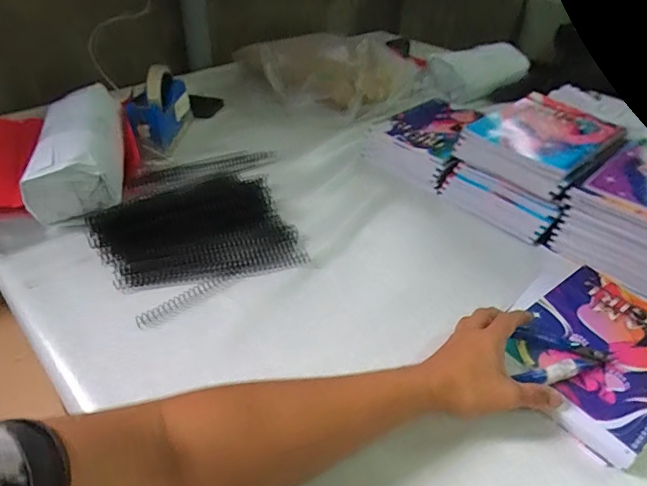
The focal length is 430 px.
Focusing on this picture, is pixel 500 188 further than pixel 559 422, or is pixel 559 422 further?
pixel 500 188

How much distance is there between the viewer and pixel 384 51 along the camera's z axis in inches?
33.78

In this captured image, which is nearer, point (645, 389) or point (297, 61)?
point (645, 389)

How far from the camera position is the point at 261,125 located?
81.1 centimetres

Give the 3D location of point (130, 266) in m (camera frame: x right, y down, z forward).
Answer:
(-0.227, 0.028, 0.501)

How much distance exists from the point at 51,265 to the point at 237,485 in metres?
0.37

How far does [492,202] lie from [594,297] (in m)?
0.18

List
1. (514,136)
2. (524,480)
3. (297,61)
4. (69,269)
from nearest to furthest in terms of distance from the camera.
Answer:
(524,480)
(69,269)
(514,136)
(297,61)

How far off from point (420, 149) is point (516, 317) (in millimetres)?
341

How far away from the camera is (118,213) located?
0.53 metres

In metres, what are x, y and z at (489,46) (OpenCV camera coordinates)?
(0.366, -0.431, 0.953)

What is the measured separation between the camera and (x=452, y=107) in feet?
2.64

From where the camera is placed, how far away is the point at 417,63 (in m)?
0.93

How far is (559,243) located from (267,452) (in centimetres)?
47.9

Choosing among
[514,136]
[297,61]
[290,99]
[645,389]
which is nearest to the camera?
[645,389]

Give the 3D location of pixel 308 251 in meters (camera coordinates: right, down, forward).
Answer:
(-0.020, 0.010, 0.556)

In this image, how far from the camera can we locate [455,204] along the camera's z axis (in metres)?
0.65

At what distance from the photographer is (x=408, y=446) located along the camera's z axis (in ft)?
1.18

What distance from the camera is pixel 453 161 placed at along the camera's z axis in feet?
2.10

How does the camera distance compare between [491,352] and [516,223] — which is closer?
[491,352]

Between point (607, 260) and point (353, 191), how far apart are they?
352 mm

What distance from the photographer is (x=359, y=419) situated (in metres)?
0.32

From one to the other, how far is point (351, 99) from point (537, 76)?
152.1 centimetres
